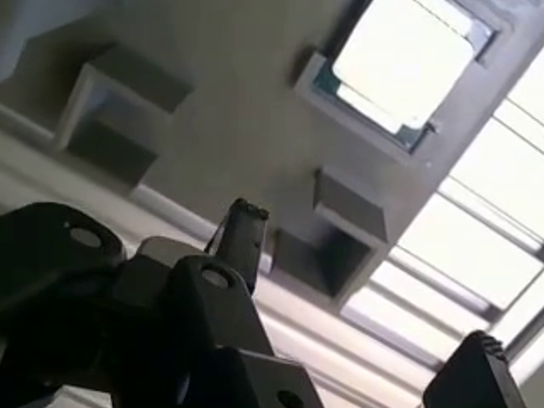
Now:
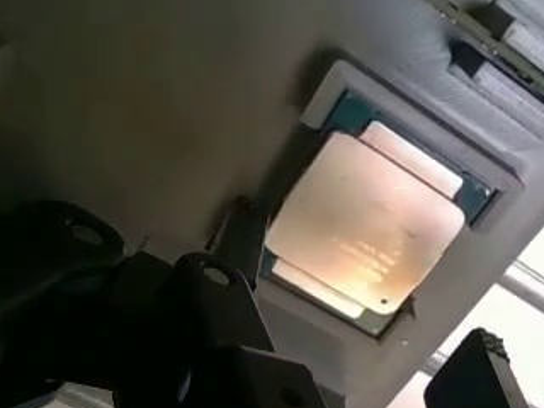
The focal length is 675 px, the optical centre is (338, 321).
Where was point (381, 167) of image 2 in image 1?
[415, 11]
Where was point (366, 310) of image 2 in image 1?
[402, 125]
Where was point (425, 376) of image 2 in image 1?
[441, 198]
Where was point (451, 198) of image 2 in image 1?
[463, 36]
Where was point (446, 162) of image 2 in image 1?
[461, 8]
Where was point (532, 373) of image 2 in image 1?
[522, 197]
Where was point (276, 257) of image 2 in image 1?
[338, 81]
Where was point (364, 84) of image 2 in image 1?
out of view
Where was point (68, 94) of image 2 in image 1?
out of view
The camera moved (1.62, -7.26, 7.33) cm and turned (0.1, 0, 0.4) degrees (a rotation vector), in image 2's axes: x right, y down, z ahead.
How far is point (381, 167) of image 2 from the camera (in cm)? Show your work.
Same point in image 1: (415, 11)
Lens distortion: small
With the camera's turn undone = (415, 11) rotated by (-0.1, 0, -0.4) degrees = (413, 12)
Disparity in y = 12 - 167 = -155 px
Pixels from centre = 12 - 321 = -309 px
Depth = (focal length × move down - pixels from centre × move ahead) / disparity = (675 × (-7.26) - (-309) × 7.33) / (-155) = (-4900.5 - (-2264.97)) / (-155) = -2635.53 / (-155) = 17.0 cm
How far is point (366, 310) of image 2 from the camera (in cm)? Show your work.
Same point in image 1: (402, 125)
Lens distortion: small
With the camera's turn undone = (402, 125) rotated by (-0.1, 0, -0.4) degrees = (401, 126)
Disparity in y = 126 - 310 = -184 px
Pixels from centre = 126 - 321 = -195 px
Depth = (focal length × move down - pixels from centre × move ahead) / disparity = (675 × (-7.26) - (-195) × 7.33) / (-184) = (-4900.5 - (-1429.35)) / (-184) = -3471.15 / (-184) = 18.9 cm
